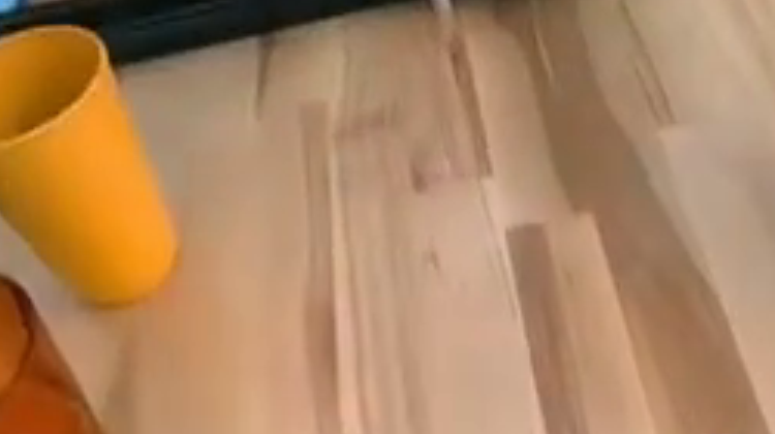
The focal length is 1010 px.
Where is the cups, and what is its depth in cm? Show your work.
Pixel: (60, 156)
Opposite edges: (5, 219), (130, 112)
Size in pixels = √((130 − 5)² + (219 − 112)²) = 165 px
Real size ≈ 7.5 cm
Depth = focal length × real size ÷ size in pixels = 1010 × 7.5 ÷ 165 = 45.9 cm
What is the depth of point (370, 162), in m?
0.570
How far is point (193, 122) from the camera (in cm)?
62.5
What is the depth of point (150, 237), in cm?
51.4
